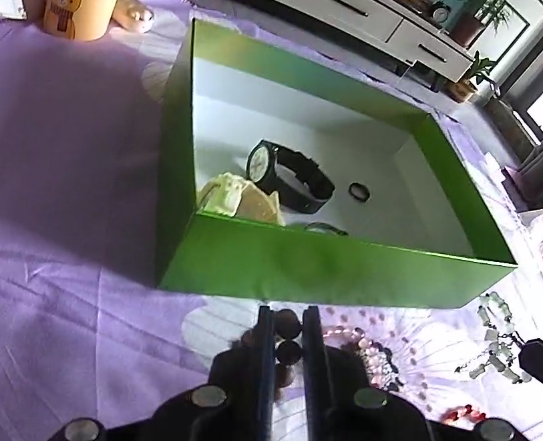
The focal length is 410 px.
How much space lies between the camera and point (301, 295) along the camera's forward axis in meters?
0.26

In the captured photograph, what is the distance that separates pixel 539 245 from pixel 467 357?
961 millimetres

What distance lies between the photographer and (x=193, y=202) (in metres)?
0.18

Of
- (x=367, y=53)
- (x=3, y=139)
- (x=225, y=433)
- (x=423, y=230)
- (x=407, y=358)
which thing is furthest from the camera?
(x=367, y=53)

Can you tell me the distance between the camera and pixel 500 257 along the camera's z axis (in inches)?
12.43

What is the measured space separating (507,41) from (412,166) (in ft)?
8.59

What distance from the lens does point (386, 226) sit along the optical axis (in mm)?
370

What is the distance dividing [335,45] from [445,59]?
0.69m

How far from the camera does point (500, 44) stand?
2.29m

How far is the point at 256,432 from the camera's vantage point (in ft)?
0.24

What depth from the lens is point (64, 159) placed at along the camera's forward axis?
9.76 inches

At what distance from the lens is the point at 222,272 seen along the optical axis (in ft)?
0.73

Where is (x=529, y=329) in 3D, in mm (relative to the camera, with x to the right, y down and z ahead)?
(296, 127, 393)

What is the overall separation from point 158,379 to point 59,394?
0.05 metres

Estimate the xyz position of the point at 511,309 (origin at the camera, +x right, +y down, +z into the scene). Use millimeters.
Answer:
(270, 101, 399)

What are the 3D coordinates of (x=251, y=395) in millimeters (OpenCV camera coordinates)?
(-5, 38, 83)

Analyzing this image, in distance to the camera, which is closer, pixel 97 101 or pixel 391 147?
pixel 97 101

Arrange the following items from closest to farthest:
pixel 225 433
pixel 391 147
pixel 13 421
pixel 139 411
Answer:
1. pixel 225 433
2. pixel 13 421
3. pixel 139 411
4. pixel 391 147

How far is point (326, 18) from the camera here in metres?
1.83

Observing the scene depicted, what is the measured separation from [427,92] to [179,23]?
2178 millimetres

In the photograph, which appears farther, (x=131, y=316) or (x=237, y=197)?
(x=237, y=197)

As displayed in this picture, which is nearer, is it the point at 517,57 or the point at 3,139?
the point at 3,139
